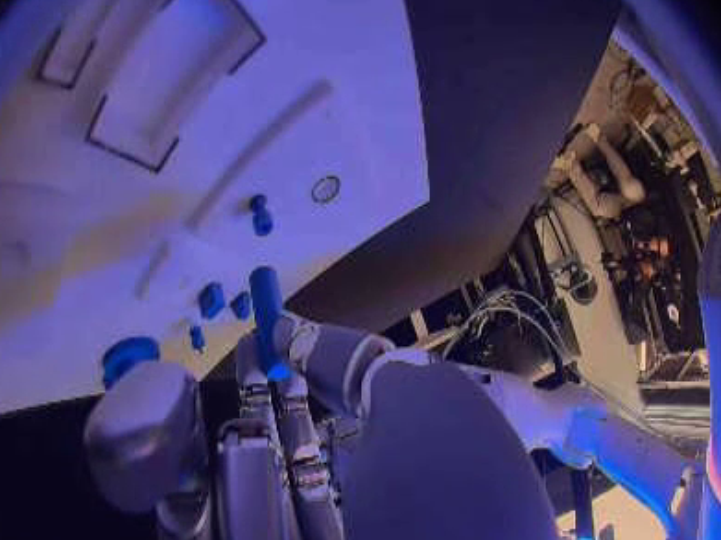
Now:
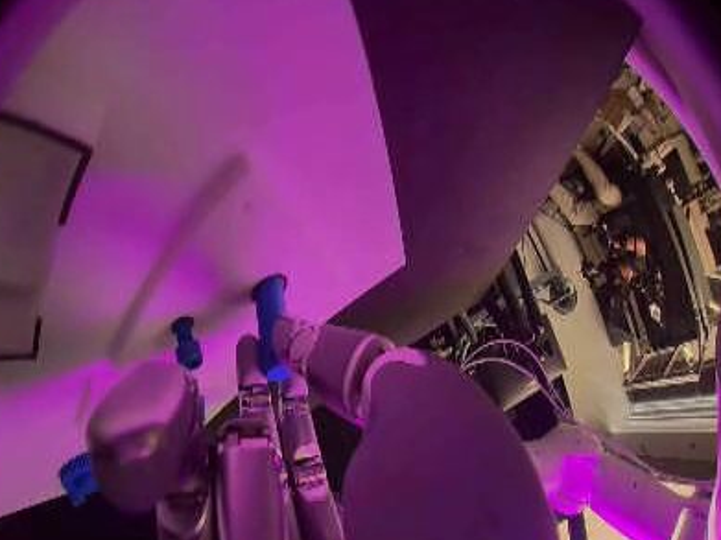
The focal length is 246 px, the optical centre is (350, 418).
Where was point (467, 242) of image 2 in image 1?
[483, 193]
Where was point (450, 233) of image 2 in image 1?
[468, 179]
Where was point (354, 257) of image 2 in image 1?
[389, 183]
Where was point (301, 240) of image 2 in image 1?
[352, 156]
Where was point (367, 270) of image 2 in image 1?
[398, 199]
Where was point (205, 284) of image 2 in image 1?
[280, 172]
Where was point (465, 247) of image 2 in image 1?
[481, 198]
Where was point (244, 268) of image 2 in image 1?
[309, 167]
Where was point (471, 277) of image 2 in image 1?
[487, 235]
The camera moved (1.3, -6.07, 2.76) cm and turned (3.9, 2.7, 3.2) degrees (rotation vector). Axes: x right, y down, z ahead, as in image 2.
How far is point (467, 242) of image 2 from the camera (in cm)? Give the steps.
Match in image 1: (483, 193)
Lens distortion: too large to triangulate
Depth ≈ 22.1 cm
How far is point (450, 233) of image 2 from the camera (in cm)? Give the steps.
Match in image 1: (468, 179)
Lens distortion: too large to triangulate
Depth ≈ 19.0 cm
